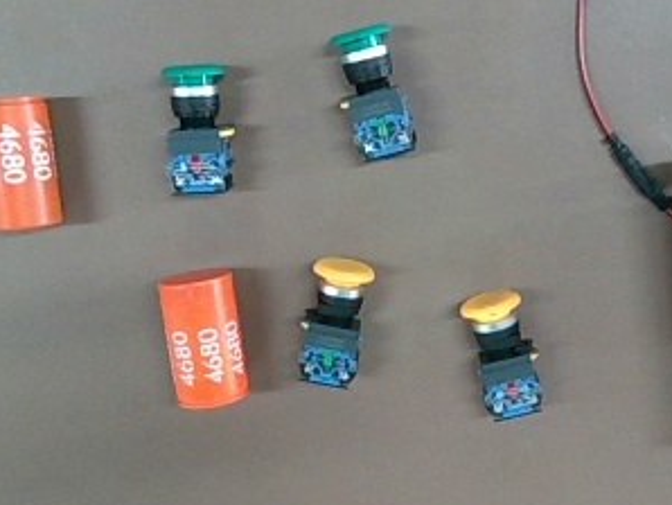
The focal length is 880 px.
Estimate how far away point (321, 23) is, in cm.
54.6
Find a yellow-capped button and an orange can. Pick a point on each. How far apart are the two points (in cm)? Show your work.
Yellow-capped button: at (488, 307), depth ≈ 54.8 cm
Orange can: at (16, 165), depth ≈ 52.5 cm
Offset in the image plane ≈ 29.9 cm
Depth offset = 54.8 - 52.5 = 2.3 cm
Straight-line distance = √(offset in the image plane² + depth offset²) = √(29.9² + 2.3²) = 30.0 cm
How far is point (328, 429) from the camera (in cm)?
59.4
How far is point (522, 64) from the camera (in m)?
0.548
